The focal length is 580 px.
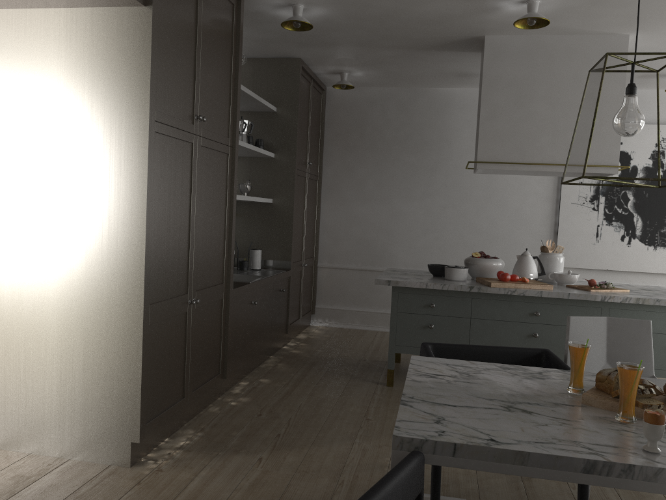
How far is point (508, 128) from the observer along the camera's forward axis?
3876 mm

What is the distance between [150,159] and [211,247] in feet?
2.82

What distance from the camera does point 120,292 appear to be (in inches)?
96.1

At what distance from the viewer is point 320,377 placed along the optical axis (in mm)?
3969

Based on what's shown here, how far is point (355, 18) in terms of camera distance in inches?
144

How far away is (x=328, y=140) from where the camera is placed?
572 centimetres

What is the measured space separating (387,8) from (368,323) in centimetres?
313

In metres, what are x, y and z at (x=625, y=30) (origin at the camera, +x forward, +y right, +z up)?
(3.65, 1.85, 1.38)

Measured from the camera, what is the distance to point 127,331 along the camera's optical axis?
244 centimetres

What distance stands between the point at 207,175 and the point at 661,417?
92.8 inches

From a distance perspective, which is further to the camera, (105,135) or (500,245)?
(500,245)

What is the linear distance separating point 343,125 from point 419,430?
4.51 meters

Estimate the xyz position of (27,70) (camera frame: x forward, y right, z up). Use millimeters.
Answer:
(2468, -1307, 767)

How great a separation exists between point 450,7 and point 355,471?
8.58 ft

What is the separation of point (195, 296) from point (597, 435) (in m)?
2.04

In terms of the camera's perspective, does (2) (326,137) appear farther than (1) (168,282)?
Yes

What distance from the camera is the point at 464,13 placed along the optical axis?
3491 millimetres

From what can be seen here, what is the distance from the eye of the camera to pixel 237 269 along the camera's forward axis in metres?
4.50

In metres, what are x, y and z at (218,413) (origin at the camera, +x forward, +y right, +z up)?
(3.18, -0.63, -0.90)

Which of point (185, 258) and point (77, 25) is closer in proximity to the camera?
point (77, 25)

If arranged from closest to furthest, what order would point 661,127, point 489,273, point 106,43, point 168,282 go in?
1. point 106,43
2. point 168,282
3. point 489,273
4. point 661,127

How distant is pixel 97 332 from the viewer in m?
2.47

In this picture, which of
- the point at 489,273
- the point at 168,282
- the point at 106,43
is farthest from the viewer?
the point at 489,273
